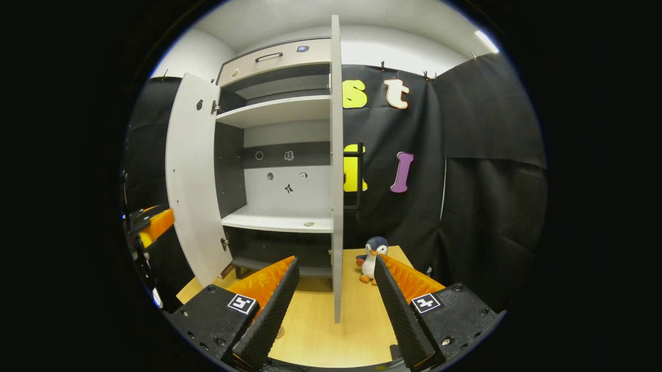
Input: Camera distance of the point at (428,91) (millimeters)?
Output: 1137 mm.
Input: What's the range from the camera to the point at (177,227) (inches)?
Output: 17.2 in.
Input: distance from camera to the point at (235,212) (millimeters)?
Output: 808 mm.
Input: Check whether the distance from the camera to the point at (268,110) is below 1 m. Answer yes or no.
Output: Yes.
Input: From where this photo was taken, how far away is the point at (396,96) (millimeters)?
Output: 1115 mm.
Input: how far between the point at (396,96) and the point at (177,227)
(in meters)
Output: 1.477 m.
